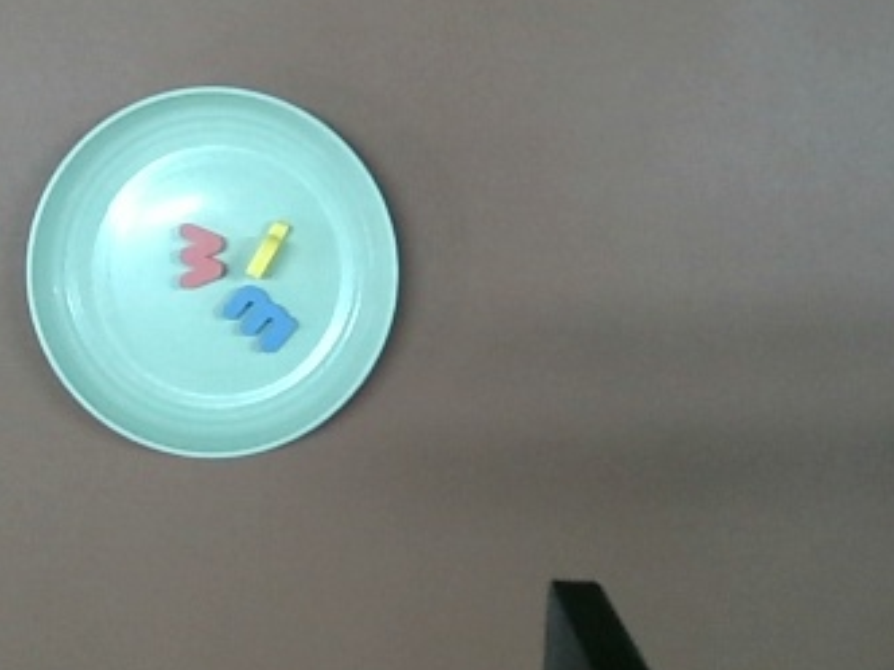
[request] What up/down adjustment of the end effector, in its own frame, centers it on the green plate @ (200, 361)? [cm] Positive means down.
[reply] 4.3
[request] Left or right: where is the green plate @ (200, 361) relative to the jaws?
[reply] left
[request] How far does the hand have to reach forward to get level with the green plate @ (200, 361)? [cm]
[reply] 41.3
